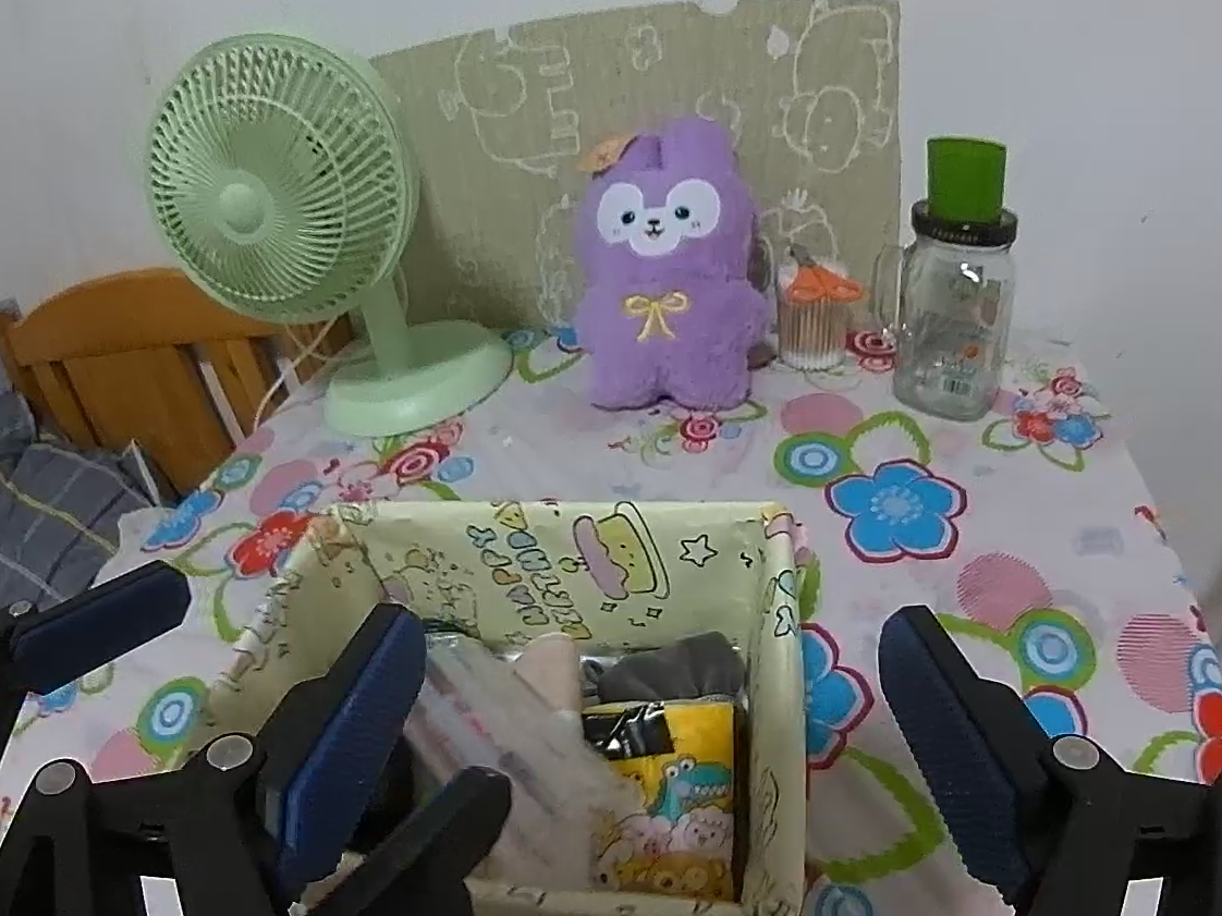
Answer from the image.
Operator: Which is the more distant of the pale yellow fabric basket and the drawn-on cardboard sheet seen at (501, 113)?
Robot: the drawn-on cardboard sheet
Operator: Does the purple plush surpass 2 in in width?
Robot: yes
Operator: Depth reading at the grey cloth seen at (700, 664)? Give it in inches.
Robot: 9.8 in
